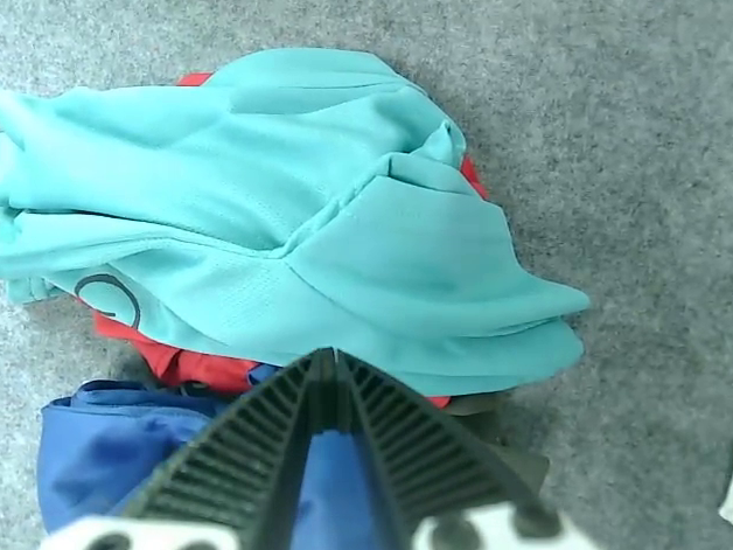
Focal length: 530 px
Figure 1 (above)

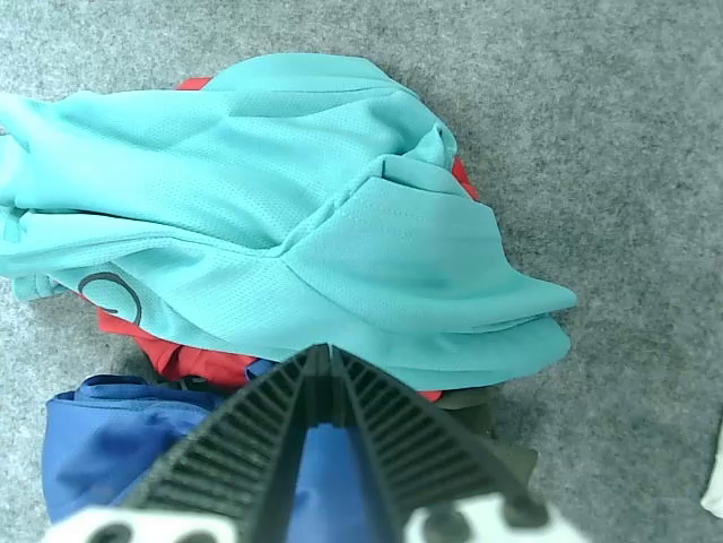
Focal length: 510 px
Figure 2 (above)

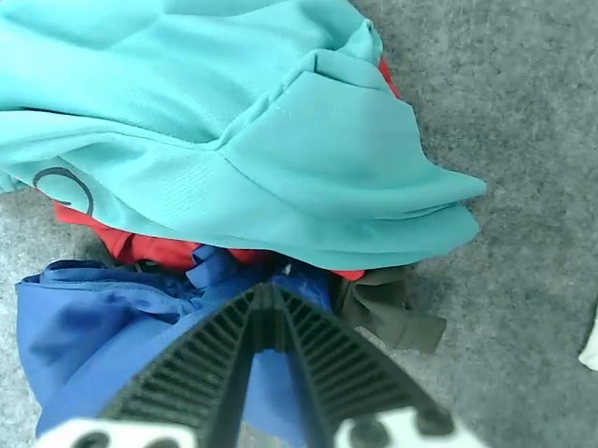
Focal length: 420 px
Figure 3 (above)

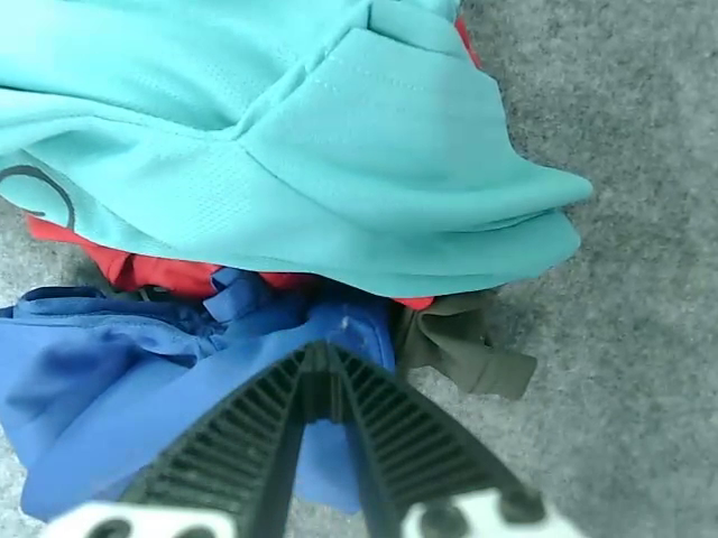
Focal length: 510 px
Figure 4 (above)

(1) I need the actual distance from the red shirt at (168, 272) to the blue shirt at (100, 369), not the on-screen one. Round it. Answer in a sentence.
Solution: The distance is about 5 centimetres.
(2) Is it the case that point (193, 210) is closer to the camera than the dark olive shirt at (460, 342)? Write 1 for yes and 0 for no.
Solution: 1
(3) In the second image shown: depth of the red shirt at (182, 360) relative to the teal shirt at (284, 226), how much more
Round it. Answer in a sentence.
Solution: It's 7 centimetres deeper.
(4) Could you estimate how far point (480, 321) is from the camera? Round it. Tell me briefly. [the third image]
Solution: Around 26 centimetres.
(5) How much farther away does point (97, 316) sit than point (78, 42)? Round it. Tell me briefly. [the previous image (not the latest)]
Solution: Around 5 centimetres, I think.
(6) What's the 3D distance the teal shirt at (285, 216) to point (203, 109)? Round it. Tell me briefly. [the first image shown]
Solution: Approximately 6 centimetres.
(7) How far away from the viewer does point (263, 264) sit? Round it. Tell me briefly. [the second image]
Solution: Approximately 17 centimetres.
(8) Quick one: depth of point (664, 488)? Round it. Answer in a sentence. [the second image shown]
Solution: It's about 26 centimetres away.
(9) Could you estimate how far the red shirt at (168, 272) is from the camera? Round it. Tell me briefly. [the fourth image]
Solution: Somewhere near 21 centimetres.
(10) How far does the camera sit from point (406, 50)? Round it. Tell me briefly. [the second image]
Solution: Somewhere near 27 centimetres.
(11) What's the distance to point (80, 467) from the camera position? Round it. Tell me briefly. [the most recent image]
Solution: Looks like 18 centimetres.
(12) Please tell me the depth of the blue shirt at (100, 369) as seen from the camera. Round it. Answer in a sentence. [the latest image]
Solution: The blue shirt at (100, 369) sits about 21 centimetres away.
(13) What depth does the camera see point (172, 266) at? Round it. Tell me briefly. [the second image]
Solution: About 18 centimetres from the camera.
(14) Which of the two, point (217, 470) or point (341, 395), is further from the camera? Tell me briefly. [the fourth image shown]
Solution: Farther: point (341, 395)
